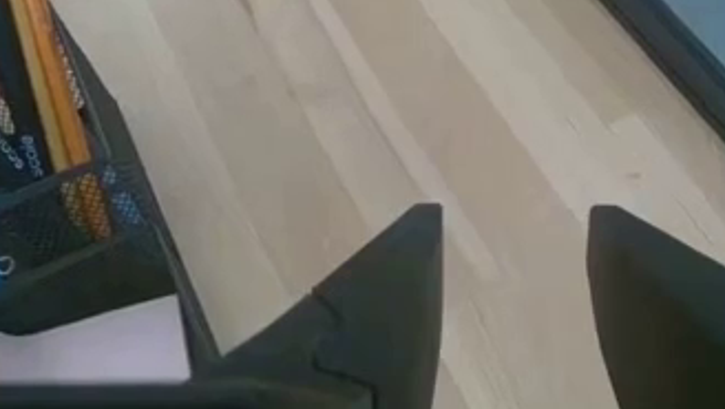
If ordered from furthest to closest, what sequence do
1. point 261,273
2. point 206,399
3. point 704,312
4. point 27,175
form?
point 261,273, point 27,175, point 704,312, point 206,399

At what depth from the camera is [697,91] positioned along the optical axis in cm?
36.3

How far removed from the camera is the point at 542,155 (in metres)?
0.363

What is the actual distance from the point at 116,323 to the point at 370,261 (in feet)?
0.873

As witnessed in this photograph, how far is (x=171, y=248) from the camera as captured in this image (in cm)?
33.1

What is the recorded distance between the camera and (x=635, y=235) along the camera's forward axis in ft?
0.288

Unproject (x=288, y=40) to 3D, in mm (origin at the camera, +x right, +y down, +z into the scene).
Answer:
(-40, -91, 404)

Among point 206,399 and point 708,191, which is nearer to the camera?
point 206,399

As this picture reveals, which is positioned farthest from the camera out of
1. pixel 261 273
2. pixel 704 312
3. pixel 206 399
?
pixel 261 273

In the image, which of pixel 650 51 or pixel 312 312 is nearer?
pixel 312 312

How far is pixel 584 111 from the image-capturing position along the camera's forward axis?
373 mm

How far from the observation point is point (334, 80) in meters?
0.391

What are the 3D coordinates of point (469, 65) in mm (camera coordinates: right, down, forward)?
(59, -77, 390)

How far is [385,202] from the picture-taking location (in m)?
0.357

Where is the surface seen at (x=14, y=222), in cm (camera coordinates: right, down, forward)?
(-13.3, 0.6, 30.1)

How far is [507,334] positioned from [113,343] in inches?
6.52

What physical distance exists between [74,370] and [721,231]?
29.5 cm

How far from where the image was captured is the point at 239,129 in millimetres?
381

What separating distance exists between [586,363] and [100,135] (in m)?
0.225

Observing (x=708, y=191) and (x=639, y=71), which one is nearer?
(x=708, y=191)

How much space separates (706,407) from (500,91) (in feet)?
1.070

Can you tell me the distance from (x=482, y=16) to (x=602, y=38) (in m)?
0.070

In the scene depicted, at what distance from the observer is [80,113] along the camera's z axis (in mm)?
324
